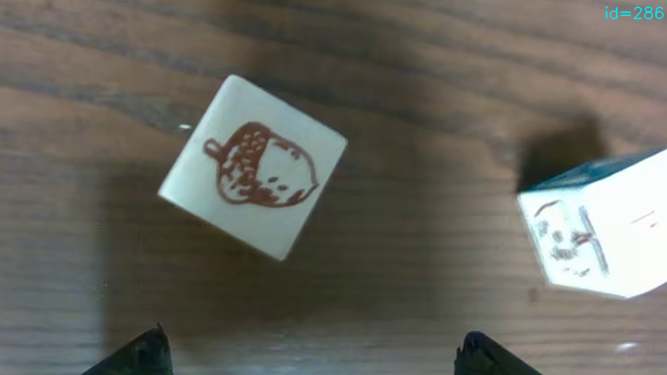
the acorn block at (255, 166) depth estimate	92 millimeters
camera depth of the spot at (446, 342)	131 millimeters
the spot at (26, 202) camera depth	109 millimeters
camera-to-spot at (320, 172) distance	95 millimeters
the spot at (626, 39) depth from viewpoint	156 millimeters
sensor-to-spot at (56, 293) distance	108 millimeters
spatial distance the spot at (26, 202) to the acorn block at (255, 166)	66 millimeters
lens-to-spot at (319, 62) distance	130 millimeters
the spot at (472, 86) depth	141 millimeters
